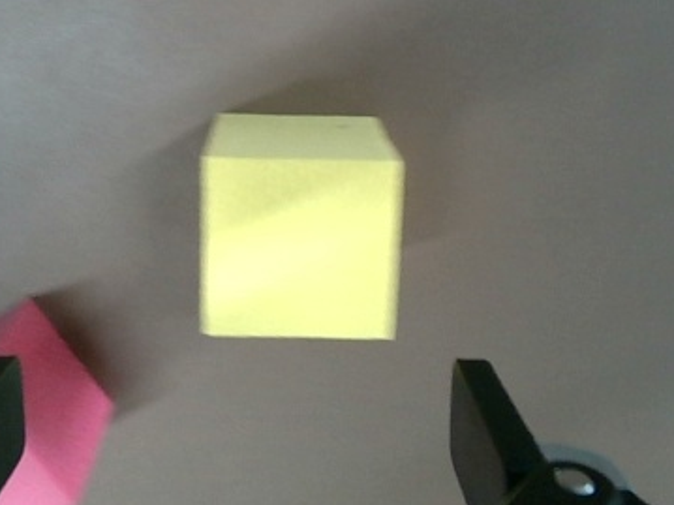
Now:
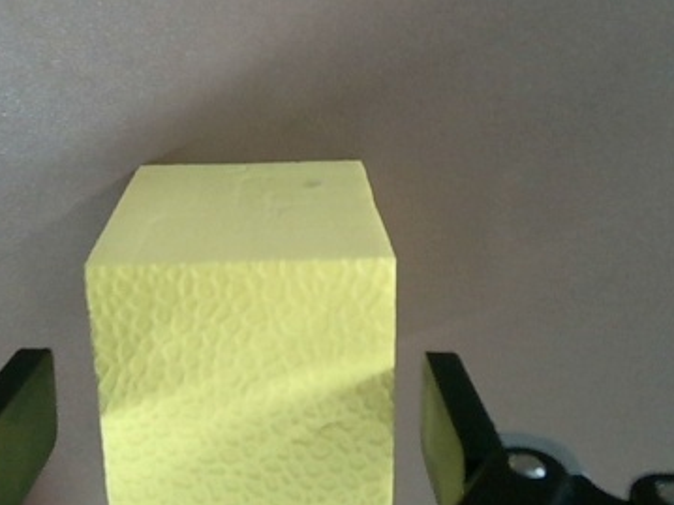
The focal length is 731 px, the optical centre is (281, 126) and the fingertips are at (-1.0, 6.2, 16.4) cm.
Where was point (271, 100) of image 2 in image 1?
[315, 70]
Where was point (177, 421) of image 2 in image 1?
[253, 264]
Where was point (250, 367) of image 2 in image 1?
[303, 229]
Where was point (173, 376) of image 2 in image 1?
[253, 233]
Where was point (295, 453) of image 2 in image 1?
[329, 289]
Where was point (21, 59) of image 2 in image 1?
[141, 34]
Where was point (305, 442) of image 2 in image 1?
[335, 282]
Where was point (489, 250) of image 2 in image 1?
[465, 186]
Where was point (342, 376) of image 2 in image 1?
[362, 238]
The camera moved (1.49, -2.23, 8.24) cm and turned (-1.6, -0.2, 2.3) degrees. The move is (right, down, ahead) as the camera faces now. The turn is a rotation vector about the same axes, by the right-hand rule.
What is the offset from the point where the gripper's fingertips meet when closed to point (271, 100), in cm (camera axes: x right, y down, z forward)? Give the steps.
Same point in image 1: (315, 70)
Lens distortion: small
With the camera's turn undone = (315, 70) rotated by (1.6, 0.2, -2.3) degrees = (315, 48)
Parallax in y = 48 - 100 = -52 px
Pixels from centre = 48 - 126 = -78 px
Depth = (focal length * move down - pixels from centre * move ahead) / parallax = (731 * (-2.23) - (-78) * 8.24) / (-52) = (-1630.13 - (-642.72)) / (-52) = -987.41 / (-52) = 19.0 cm
Right of the camera = (x - centre x) * depth / focal length = (271 - 281) * 19.0 / 731 = -0.3 cm
Down from the camera = (y - centre y) * depth / focal length = (100 - 126) * 19.0 / 731 = -0.7 cm
From the fingertips = (right, down, depth) - fingertips = (-0.3, -0.7, 19.0) - (-1.0, 6.2, 16.4) = (0.7, -6.9, 2.6) cm
If I closed now, would that point be between the fingertips? no
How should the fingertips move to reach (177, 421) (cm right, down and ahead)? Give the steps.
Same point in image 1: (253, 264)
Lens distortion: small
With the camera's turn undone = (253, 264) rotated by (1.6, 0.2, -2.3) degrees = (261, 244)
Parallax in y = 244 - 421 = -177 px
Pixels from centre = 244 - 126 = 118 px
Depth = (focal length * move down - pixels from centre * move ahead) / parallax = (731 * (-2.23) - 118 * 8.24) / (-177) = (-1630.13 - 972.32) / (-177) = -2602.45 / (-177) = 14.7 cm
Right of the camera = (x - centre x) * depth / focal length = (177 - 281) * 14.7 / 731 = -2.1 cm
Down from the camera = (y - centre y) * depth / focal length = (421 - 126) * 14.7 / 731 = 5.9 cm
From the fingertips = (right, down, depth) - fingertips = (-2.1, 5.9, 14.7) - (-1.0, 6.2, 16.4) = (-1.1, -0.3, -1.7) cm
If I closed now, would that point be between the fingertips? yes
